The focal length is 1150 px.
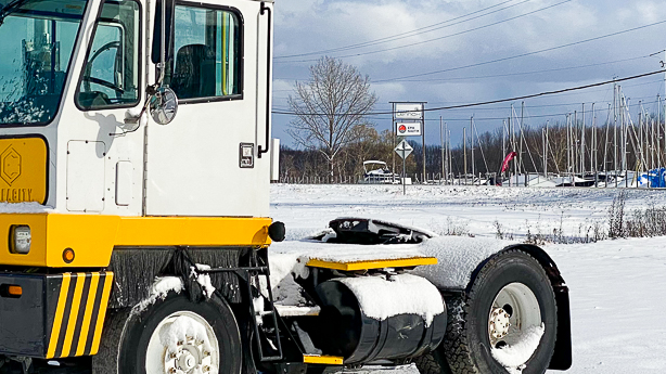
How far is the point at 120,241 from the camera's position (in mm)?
6448

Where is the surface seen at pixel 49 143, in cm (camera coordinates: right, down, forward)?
(-155, -24, 624)

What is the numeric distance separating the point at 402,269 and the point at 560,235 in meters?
17.8

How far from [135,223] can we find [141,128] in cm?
56

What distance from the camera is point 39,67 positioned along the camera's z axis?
6681 mm

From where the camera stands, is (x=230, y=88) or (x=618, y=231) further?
(x=618, y=231)

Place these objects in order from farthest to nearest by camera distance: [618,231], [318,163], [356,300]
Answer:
[318,163]
[618,231]
[356,300]

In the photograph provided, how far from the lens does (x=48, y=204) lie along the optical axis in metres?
6.18

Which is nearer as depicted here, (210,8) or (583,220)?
(210,8)

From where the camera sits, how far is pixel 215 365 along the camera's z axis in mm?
6959

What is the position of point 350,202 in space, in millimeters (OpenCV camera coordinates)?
(643, 553, 42190)

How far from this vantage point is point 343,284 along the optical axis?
7.78 m

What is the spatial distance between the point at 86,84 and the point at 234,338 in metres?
1.81

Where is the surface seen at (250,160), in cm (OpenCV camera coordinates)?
(-52, -16, 723)

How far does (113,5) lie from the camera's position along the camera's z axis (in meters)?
6.64

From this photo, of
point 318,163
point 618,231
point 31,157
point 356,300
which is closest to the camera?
point 31,157

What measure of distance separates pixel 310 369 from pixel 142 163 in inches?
76.2

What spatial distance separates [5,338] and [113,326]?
0.63 m

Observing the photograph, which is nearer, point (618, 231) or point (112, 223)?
point (112, 223)

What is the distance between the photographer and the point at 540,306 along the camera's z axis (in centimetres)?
905

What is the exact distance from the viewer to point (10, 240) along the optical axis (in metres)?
6.12

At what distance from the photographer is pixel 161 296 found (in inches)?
261

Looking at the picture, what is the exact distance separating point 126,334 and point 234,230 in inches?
41.5
